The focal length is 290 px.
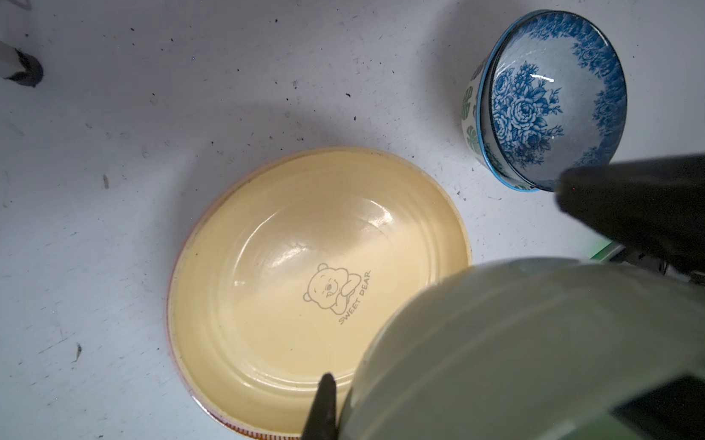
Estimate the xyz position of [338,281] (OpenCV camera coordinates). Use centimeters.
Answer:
(-1.0, 4.2, 21.0)

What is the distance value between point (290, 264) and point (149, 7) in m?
0.171

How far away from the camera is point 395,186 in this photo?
0.608 feet

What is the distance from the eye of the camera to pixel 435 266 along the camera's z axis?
22.4 centimetres

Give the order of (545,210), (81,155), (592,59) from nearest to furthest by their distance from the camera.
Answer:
(81,155) → (592,59) → (545,210)

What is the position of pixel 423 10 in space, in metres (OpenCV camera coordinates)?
(0.058, -0.159, 0.236)

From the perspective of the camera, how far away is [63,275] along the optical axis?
0.180 m

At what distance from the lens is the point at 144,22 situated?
0.175m

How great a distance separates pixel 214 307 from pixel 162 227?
0.216 ft

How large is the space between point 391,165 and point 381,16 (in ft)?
0.422

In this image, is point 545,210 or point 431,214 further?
point 545,210

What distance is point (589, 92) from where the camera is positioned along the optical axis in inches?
9.26

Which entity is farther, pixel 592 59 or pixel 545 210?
pixel 545 210

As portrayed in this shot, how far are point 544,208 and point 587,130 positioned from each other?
4.04 inches

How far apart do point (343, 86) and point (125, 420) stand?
0.283 metres

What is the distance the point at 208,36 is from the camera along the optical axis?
18.7 cm

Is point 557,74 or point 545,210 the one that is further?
point 545,210

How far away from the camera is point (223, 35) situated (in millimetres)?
190

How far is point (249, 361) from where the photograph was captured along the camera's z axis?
0.664ft

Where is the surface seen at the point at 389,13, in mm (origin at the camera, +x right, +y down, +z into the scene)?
(29, -151, 227)

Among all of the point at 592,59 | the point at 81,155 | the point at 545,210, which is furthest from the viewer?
the point at 545,210

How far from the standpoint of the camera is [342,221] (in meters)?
0.196

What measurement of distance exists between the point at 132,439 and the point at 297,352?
135 mm
